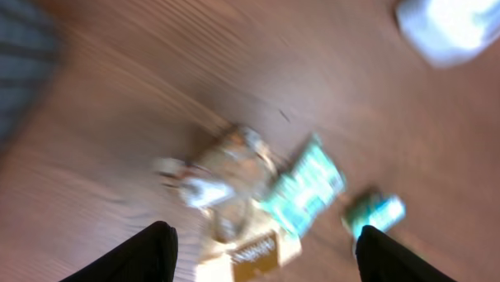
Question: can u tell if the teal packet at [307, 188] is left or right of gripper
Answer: right

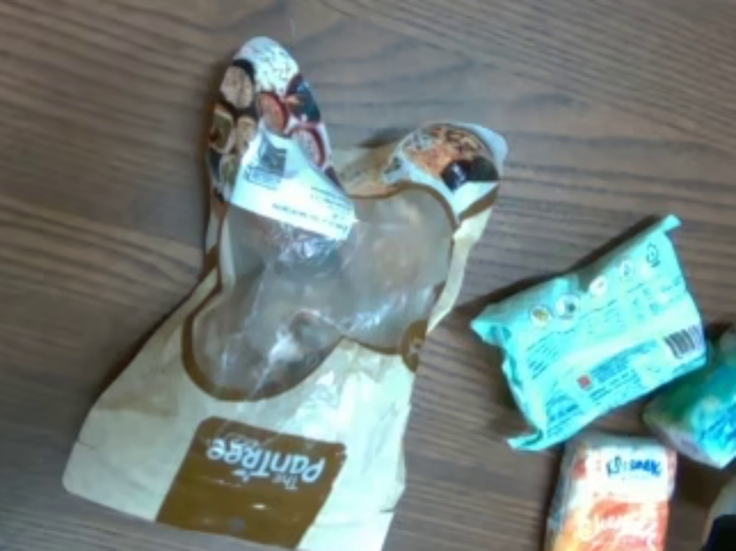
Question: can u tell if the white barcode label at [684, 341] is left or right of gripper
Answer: right

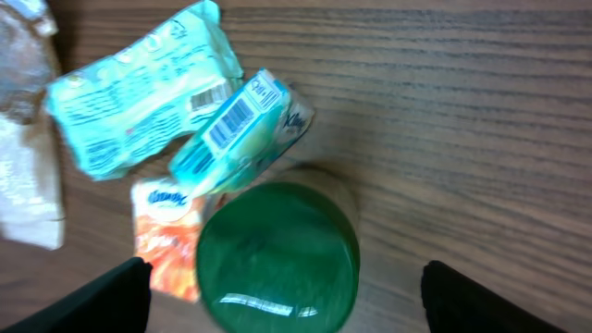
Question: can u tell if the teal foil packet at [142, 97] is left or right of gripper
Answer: left

